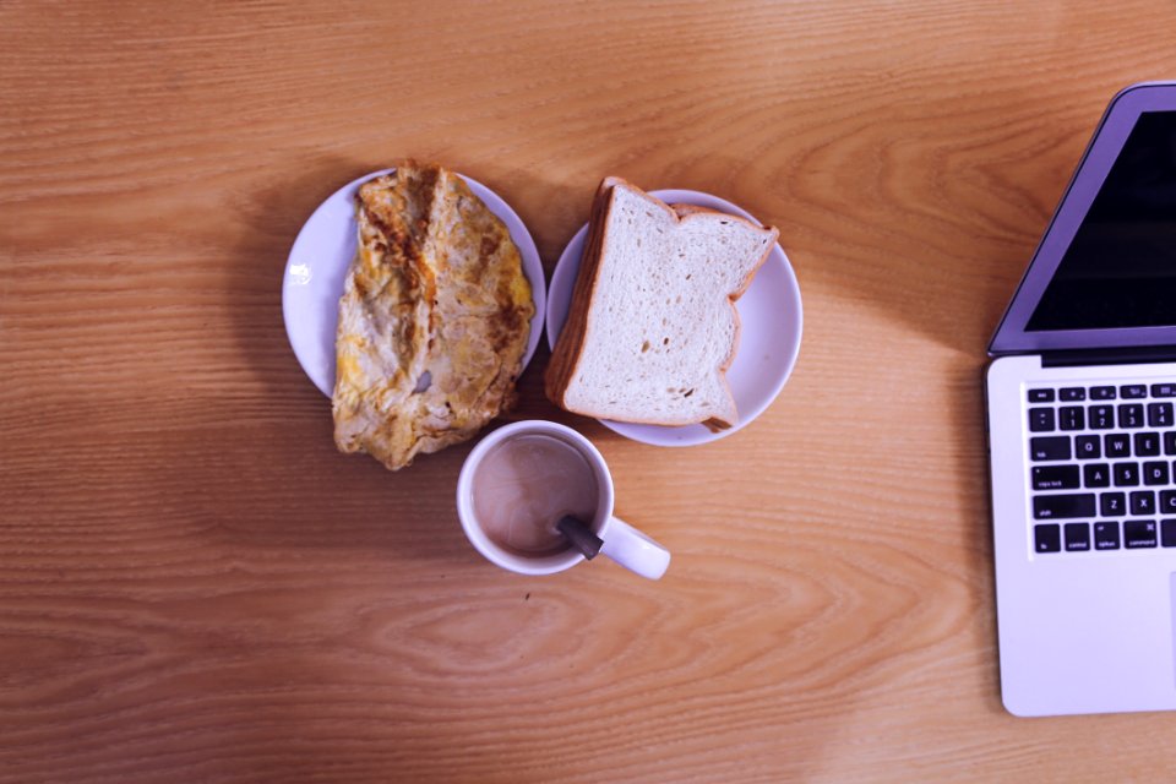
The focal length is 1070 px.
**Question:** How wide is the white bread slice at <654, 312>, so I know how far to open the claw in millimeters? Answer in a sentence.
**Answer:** It measures about 104 mm.

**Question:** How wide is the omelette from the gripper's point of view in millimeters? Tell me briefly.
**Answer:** 117 mm or so.

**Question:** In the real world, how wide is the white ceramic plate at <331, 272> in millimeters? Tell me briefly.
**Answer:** 158 mm or so.

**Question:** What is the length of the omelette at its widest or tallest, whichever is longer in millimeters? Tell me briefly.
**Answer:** close to 183 mm

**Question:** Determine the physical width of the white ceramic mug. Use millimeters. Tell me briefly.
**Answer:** Close to 82 mm.

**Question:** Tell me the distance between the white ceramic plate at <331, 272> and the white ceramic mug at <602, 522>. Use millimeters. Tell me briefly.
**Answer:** About 230 mm.

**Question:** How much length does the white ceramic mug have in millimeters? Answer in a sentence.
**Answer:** I'd say 132 mm.

